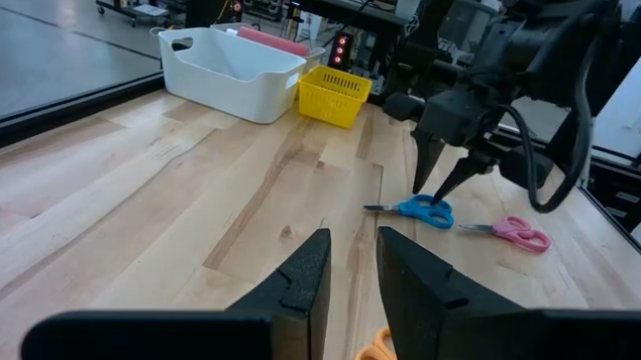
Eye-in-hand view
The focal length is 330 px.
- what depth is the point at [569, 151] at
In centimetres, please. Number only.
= 64.6
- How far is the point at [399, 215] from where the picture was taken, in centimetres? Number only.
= 37.5
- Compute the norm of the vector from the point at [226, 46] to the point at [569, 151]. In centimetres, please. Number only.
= 69.3
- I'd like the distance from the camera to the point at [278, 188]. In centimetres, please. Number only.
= 36.3
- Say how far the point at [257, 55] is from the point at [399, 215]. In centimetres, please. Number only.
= 37.7
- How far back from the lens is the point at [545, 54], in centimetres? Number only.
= 25.0
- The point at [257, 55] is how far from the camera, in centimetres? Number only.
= 56.8
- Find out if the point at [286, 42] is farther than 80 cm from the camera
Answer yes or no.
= No.
